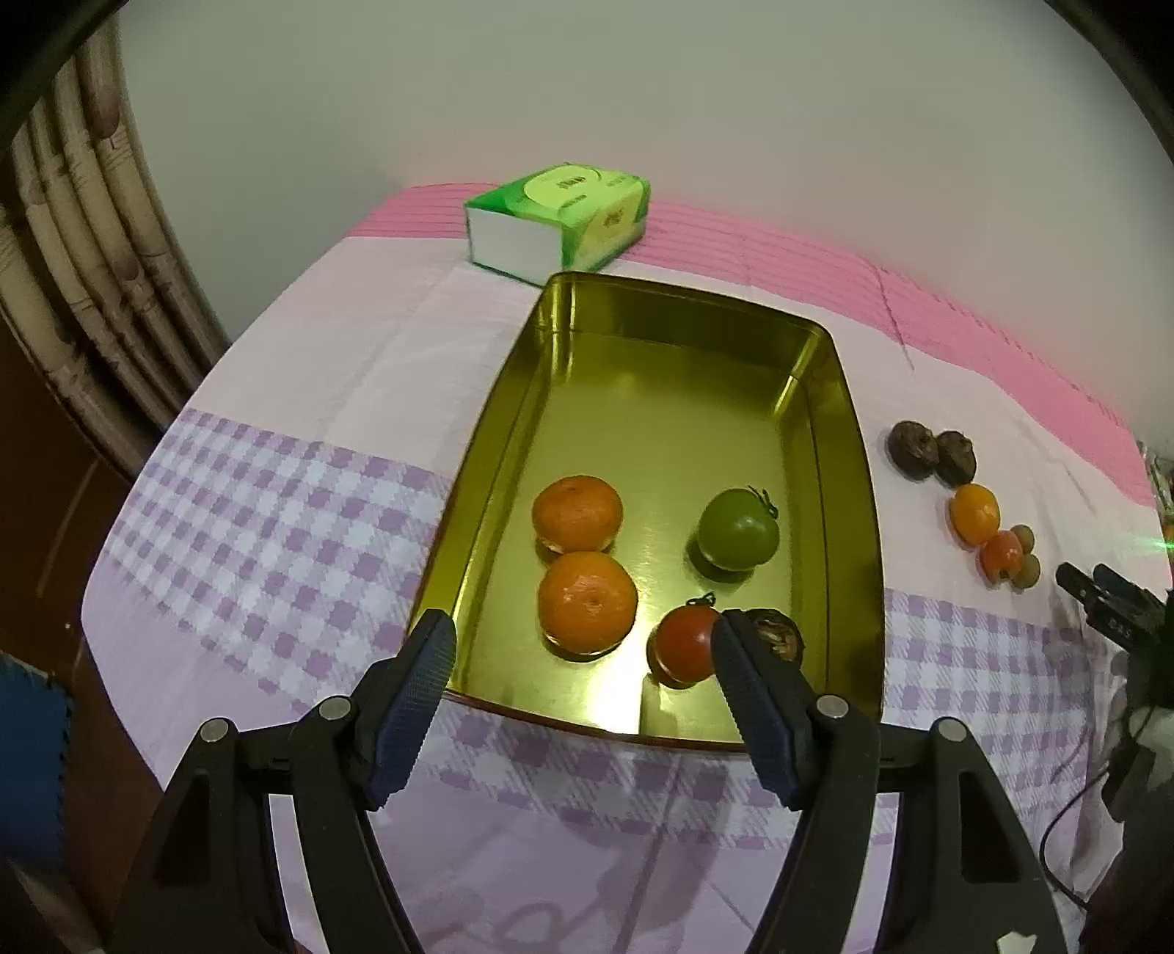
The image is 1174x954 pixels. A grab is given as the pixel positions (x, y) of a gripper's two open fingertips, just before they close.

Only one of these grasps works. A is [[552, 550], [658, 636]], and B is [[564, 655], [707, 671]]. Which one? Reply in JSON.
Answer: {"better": "A", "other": "finger_hits_object"}

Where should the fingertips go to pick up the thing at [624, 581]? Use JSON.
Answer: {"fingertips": [[517, 602], [657, 622]]}

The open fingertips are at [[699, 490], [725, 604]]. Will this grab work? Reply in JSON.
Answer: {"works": true}

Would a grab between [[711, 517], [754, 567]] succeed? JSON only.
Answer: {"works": false, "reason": "too_narrow"}

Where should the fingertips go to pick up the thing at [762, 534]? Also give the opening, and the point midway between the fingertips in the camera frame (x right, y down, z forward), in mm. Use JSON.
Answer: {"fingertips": [[673, 546], [784, 538]], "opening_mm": 59, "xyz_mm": [70, 20, 206]}

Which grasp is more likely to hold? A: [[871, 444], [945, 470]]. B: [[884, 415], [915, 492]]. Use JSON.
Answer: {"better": "B", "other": "blocked"}

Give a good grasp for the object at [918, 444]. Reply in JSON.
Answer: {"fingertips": [[879, 420], [938, 487]]}

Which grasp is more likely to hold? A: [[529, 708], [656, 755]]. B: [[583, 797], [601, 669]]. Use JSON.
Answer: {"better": "B", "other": "too_narrow"}

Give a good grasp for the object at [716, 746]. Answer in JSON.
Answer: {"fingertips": [[582, 765], [596, 700]]}

